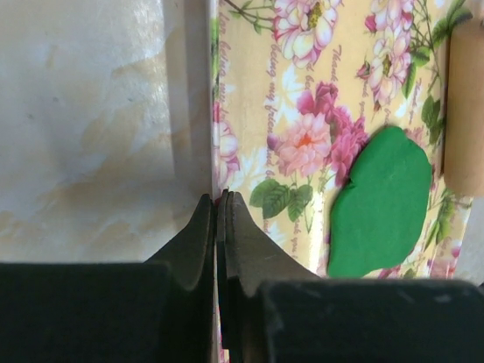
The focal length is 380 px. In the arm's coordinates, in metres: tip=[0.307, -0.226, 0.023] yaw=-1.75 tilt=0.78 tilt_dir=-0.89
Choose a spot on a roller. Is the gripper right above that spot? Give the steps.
Roller: pixel (483, 46)
Where the gripper would land: (214, 195)
Offset right in the image ~ 0.150 m
Offset up in the image ~ 0.058 m
Image right, in the arm's axes = (cos(yaw), sin(yaw)) = (cos(-1.75), sin(-1.75)) = (-0.178, -0.984)
Image up, in the arm's axes = (-sin(yaw), cos(yaw)) = (0.984, -0.178)
Move = offset right * image right + offset up * image up = 0.150 * (-0.178, -0.984) + 0.058 * (0.984, -0.178) = (0.030, -0.158) m
Target = tip + move = (0.307, -0.226) + (0.030, -0.158) = (0.337, -0.384) m
Length of the move = sqrt(0.030**2 + (-0.158)**2) = 0.161 m
Lined up (within 0.02 m)? 0.161 >= 0.02, so no
